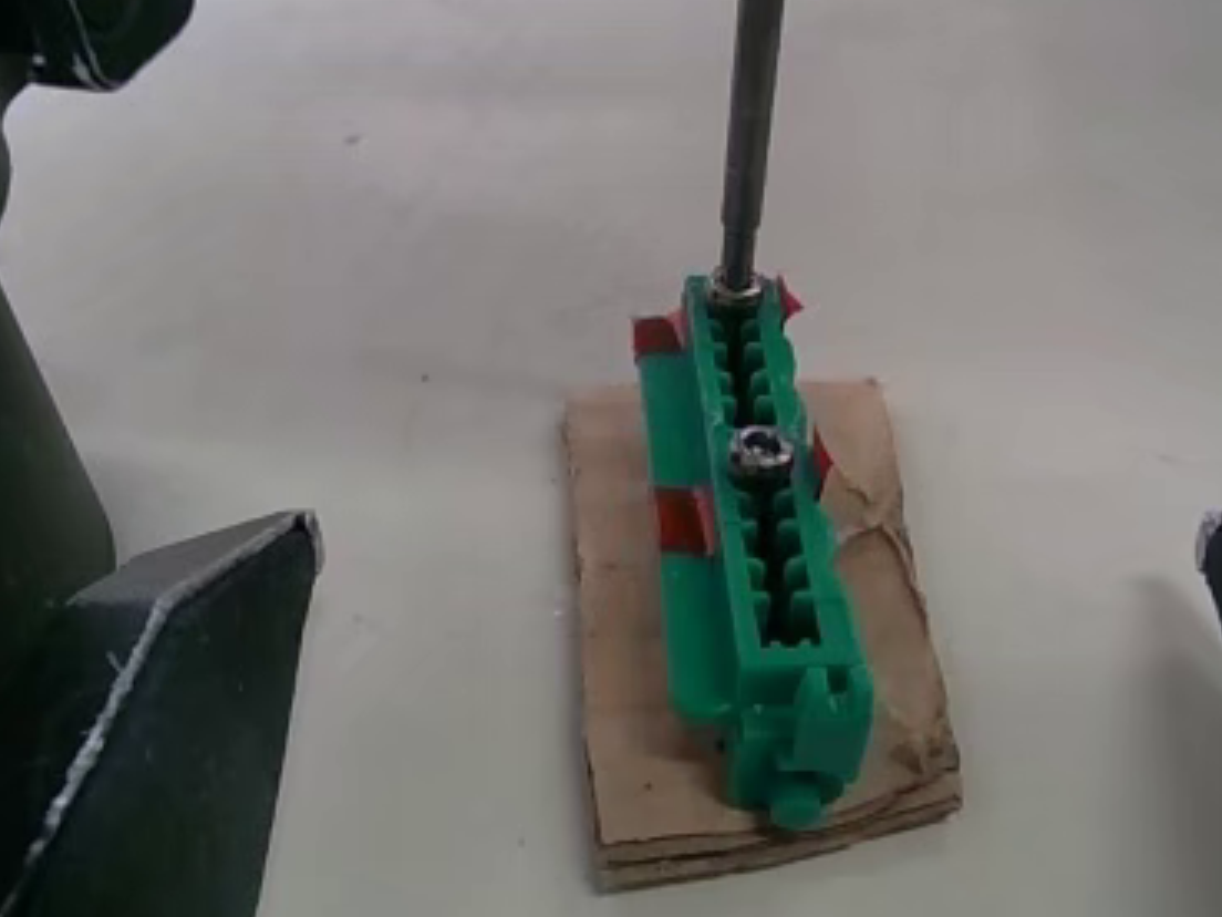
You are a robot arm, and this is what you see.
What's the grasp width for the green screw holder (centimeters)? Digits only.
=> 1.3
